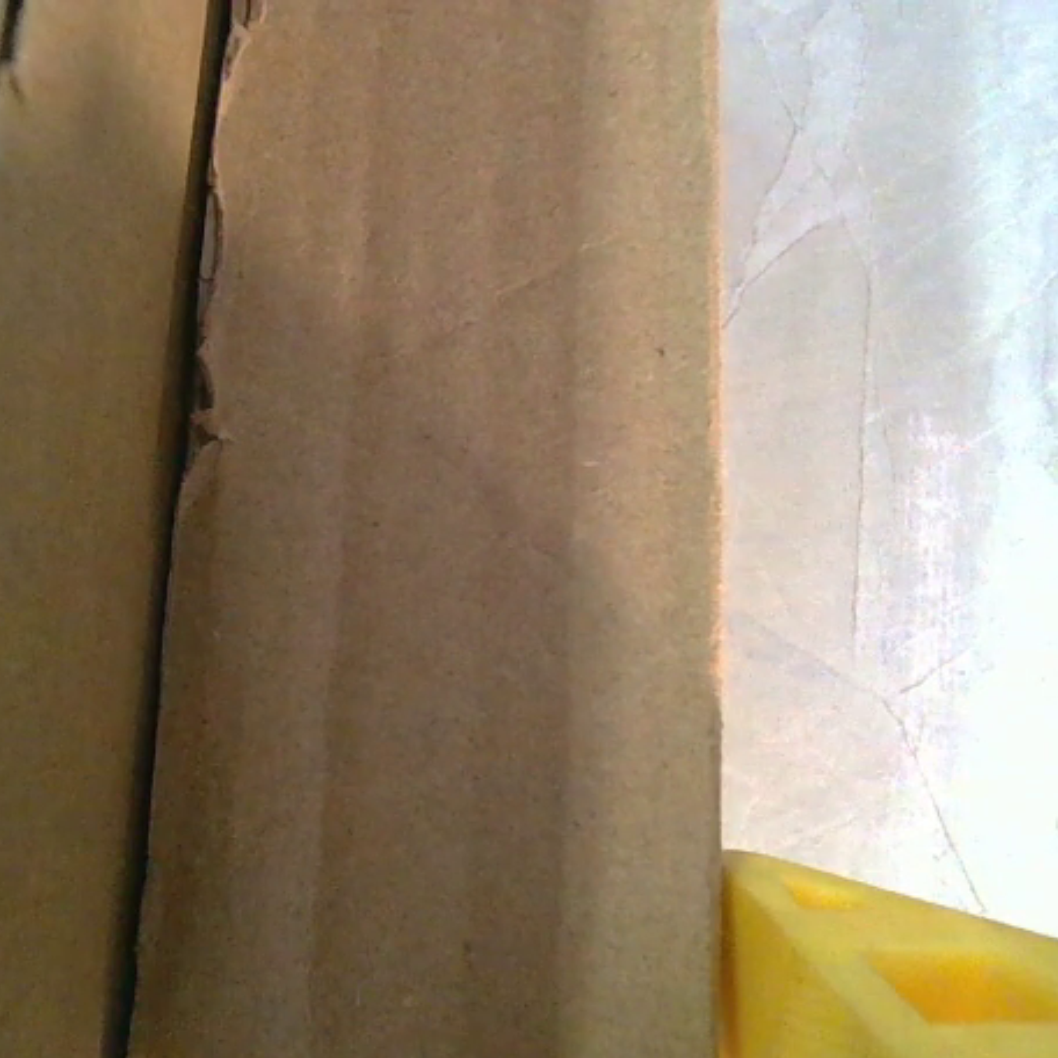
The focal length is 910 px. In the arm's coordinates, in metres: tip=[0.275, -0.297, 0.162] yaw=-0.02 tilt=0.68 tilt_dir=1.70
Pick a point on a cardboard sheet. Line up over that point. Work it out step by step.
Cardboard sheet: pixel (430, 899)
Where the gripper would land: (407, 904)
Gap right in the image ≈ 0.004 m
Gap up in the image ≈ 0.003 m
Image right, in the arm's axes = (cos(yaw), sin(yaw)) = (cos(-0.02), sin(-0.02)) = (1.000, -0.020)
Image up, in the arm's axes = (-sin(yaw), cos(yaw)) = (0.020, 1.000)
Move = gap right × image right + gap up × image up = 0.004 × (1.000, -0.020) + 0.003 × (0.020, 1.000) = (0.004, 0.003) m
Goal = tip + move = (0.275, -0.297) + (0.004, 0.003) = (0.279, -0.294) m
Distance to move = √(0.004² + 0.003²) = 0.005 m
Already lined up (within 0.02 m)? 0.005 < 0.02, so yes
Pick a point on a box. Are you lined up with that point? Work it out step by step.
Box: pixel (323, 319)
Where the gripper would land: (407, 904)
Gap right in the image ≈ -0.005 m
Gap up in the image ≈ 0.054 m
Image right, in the arm's axes = (cos(yaw), sin(yaw)) = (cos(-0.02), sin(-0.02)) = (1.000, -0.020)
Image up, in the arm's axes = (-sin(yaw), cos(yaw)) = (0.020, 1.000)
Move = gap right × image right + gap up × image up = -0.005 × (1.000, -0.020) + 0.054 × (0.020, 1.000) = (-0.004, 0.054) m
Goal = tip + move = (0.275, -0.297) + (-0.004, 0.054) = (0.271, -0.243) m
Distance to move = √((-0.004)² + 0.054²) = 0.054 m
Lined up (within 0.02 m)? 0.054 ≥ 0.02, so no
